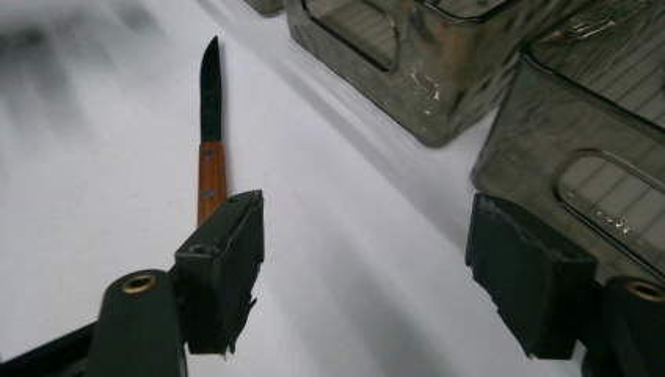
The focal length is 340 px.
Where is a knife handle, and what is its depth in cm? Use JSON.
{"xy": [210, 150], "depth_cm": 19.2}
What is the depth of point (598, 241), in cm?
12.6
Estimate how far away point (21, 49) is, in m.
0.29
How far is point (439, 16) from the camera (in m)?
0.13
